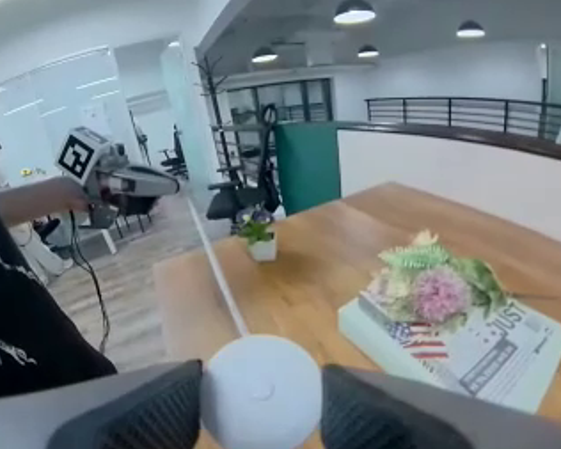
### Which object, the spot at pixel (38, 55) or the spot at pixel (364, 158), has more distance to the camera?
The spot at pixel (38, 55).

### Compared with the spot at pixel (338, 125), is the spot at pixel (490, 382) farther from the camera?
No.

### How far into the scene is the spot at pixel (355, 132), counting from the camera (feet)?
Approximately 4.1 ft.

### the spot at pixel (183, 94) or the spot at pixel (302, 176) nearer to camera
The spot at pixel (302, 176).

